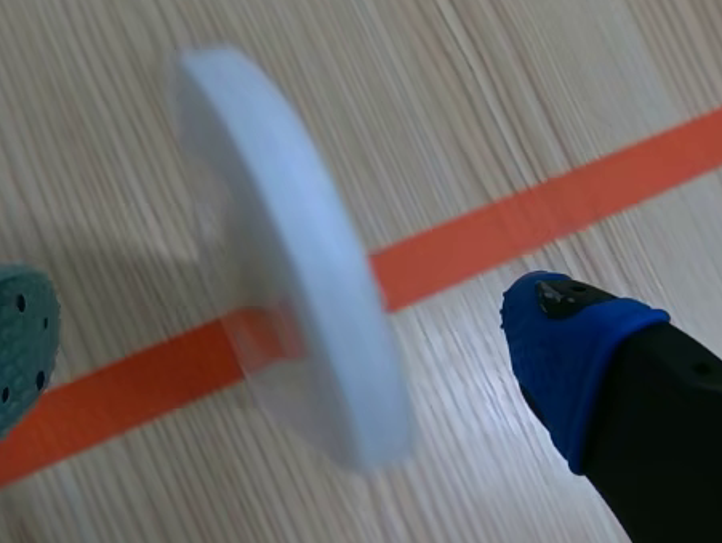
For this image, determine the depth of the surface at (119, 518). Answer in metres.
0.177 metres.
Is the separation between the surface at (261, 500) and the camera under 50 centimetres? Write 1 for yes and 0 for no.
1
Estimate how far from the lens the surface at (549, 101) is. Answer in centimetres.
22.9 centimetres.
